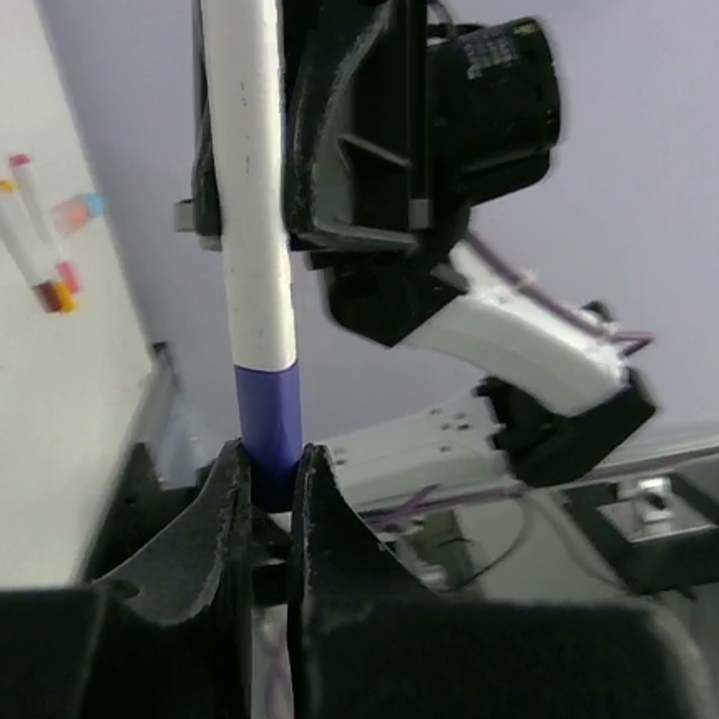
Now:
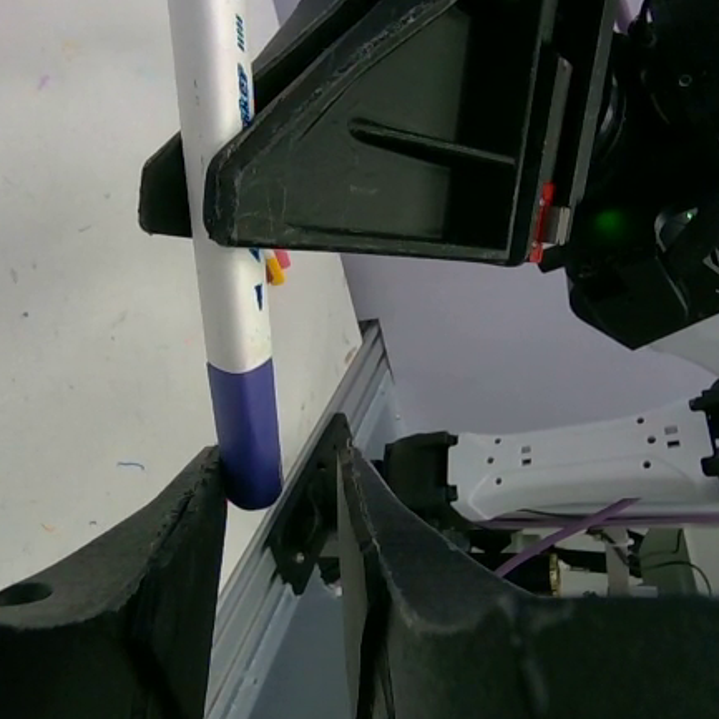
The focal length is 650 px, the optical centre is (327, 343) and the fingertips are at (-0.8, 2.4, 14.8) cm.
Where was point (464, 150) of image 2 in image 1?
[383, 154]
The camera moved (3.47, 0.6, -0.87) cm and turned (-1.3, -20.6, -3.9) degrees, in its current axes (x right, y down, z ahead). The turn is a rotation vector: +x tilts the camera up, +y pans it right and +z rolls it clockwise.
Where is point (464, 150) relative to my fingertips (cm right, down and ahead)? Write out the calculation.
Match in image 1: (383, 154)
Lens distortion: small
With the camera's turn undone = (383, 154) rotated by (1.3, 20.6, 3.9) degrees = (654, 130)
Shift in x = 654 - 464 = 190 px
Pixels from centre = 654 - 327 = 327 px
Depth = (focal length * move right - pixels from centre * move ahead) / shift = (650 * 3.47 - 327 * (-0.87)) / 190 = (2255.5 - (-284.49)) / 190 = 2539.99 / 190 = 13.4 cm
Right of the camera = (x - centre x) * depth / focal length = (464 - 327) * 13.4 / 650 = 2.8 cm
Down from the camera = (y - centre y) * depth / focal length = (150 - 343) * 13.4 / 650 = -4.0 cm
From the fingertips = (right, down, depth) - fingertips = (2.8, -4.0, 13.4) - (-0.8, 2.4, 14.8) = (3.6, -6.4, -1.4) cm
Between the fingers? no
